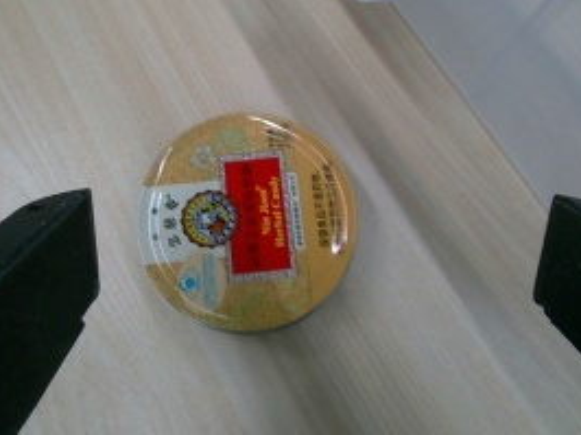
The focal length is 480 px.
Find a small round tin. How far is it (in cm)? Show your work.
Pixel: (247, 219)
Opposite edges: (247, 114), (247, 331)
Size in pixels = 331 - 114 = 217 px
True size ~ 6.9 cm
Distance = focal length * true size / size in pixels = 480 * 6.9 / 217 = 15.3 cm
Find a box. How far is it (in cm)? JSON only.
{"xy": [568, 51], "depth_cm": 18.9}
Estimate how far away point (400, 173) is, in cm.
17.6
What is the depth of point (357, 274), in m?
0.17
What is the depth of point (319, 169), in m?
0.15
